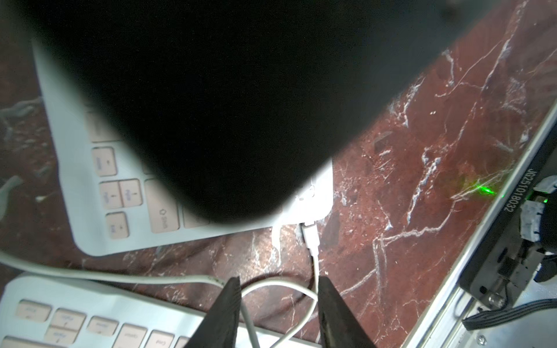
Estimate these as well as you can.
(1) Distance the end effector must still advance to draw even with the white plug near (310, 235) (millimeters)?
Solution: 44 mm
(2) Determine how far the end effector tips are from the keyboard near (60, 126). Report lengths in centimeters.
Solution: 13.1 cm
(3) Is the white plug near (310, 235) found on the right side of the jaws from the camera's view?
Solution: yes
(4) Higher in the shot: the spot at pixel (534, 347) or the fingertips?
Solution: the fingertips
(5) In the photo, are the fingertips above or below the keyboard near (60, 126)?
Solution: below
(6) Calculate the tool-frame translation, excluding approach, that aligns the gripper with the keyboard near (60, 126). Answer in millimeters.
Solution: left by 109 mm and up by 64 mm
